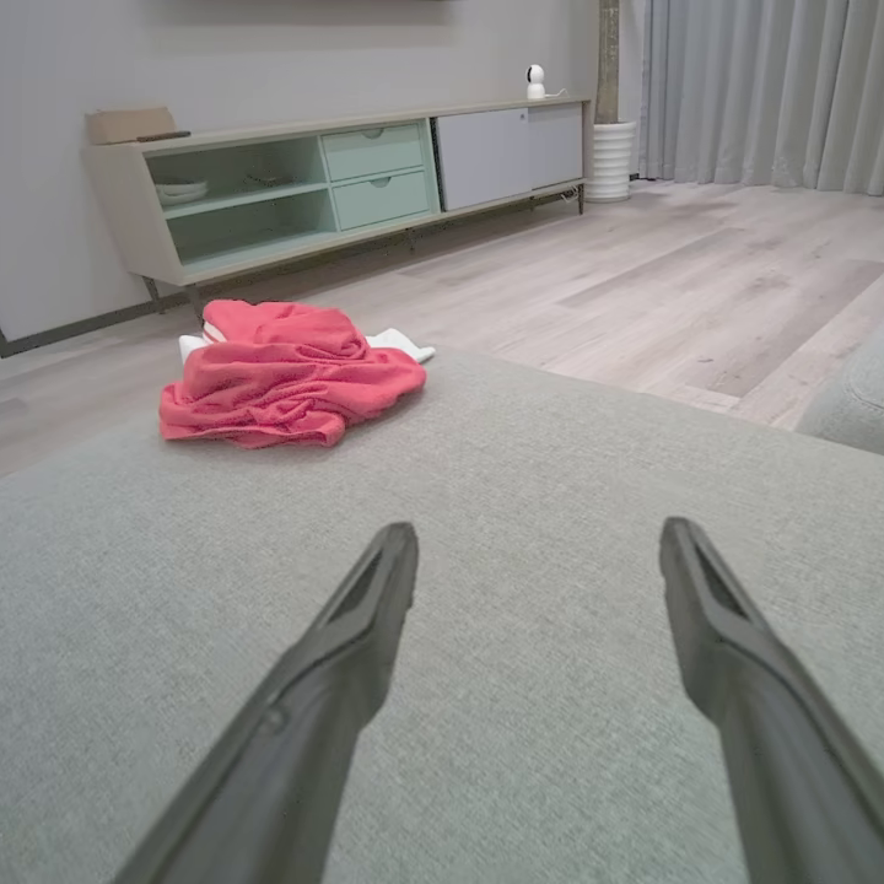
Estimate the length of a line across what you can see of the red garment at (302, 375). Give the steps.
Real size: about 15.8 cm
Endpoints: (183, 372), (423, 380)
Size in pixels = sqrt((423 - 183)^2 + (380 - 372)^2) = 240 px
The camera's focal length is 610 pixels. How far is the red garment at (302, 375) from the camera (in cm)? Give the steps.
Depth = focal length * real size / size in pixels = 610 * 15.8 / 240 = 40.2 cm
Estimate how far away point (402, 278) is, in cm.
217.4
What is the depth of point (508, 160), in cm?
246.6
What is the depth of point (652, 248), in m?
2.309
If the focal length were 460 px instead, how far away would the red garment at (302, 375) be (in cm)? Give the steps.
Depth = focal length * real size / size in pixels = 460 * 15.8 / 240 = 30.3 cm
